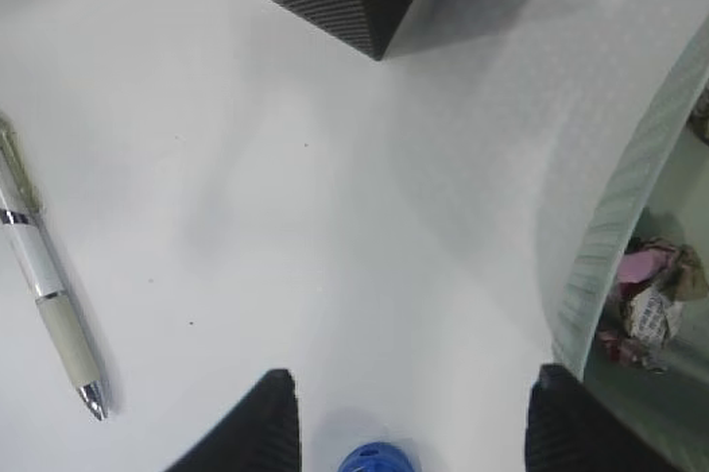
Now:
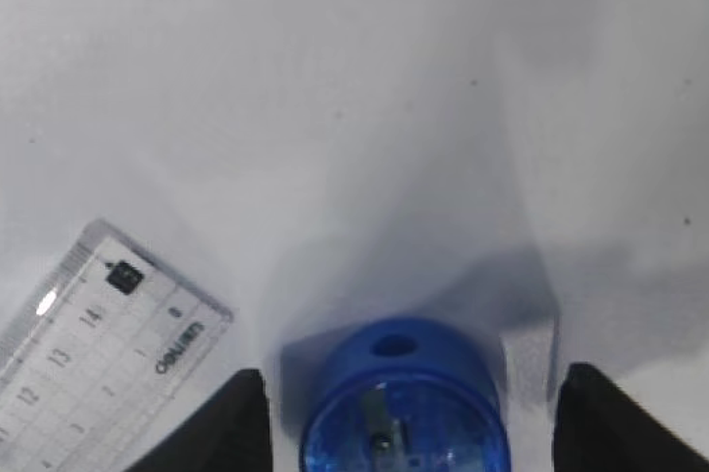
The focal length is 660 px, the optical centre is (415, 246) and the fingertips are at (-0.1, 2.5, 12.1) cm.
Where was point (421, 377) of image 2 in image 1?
[380, 462]
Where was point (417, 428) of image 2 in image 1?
out of view
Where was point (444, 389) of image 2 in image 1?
[391, 468]
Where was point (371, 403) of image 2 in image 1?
out of view
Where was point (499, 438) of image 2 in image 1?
out of view
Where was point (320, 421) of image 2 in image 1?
out of view
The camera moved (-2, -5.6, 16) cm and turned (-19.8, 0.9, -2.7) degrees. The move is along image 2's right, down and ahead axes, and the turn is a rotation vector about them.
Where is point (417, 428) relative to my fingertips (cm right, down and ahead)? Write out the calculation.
Match in image 1: out of view, so can't triangulate
Depth by eye ≈ 11.0 cm
Right of the camera = (x − centre x) × depth ÷ focal length = (417 − 415) × 11.0 ÷ 660 = 0.0 cm
Down from the camera = (y − centre y) × depth ÷ focal length = (428 − 246) × 11.0 ÷ 660 = 3.0 cm
From the fingertips = (right, down, depth) − fingertips = (0.0, 3.0, 11.0) − (-0.1, 2.5, 12.1) = (0.1, 0.5, -1.1) cm
Would the fingertips close on that exact spot? yes
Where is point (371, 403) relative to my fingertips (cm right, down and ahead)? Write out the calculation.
Match in image 1: out of view, so can't triangulate
Depth by eye ≈ 10.9 cm
Right of the camera = (x − centre x) × depth ÷ focal length = (371 − 415) × 10.9 ÷ 660 = -0.7 cm
Down from the camera = (y − centre y) × depth ÷ focal length = (403 − 246) × 10.9 ÷ 660 = 2.6 cm
From the fingertips = (right, down, depth) − fingertips = (-0.7, 2.6, 10.9) − (-0.1, 2.5, 12.1) = (-0.6, 0.1, -1.2) cm
Would the fingertips close on that exact spot? yes
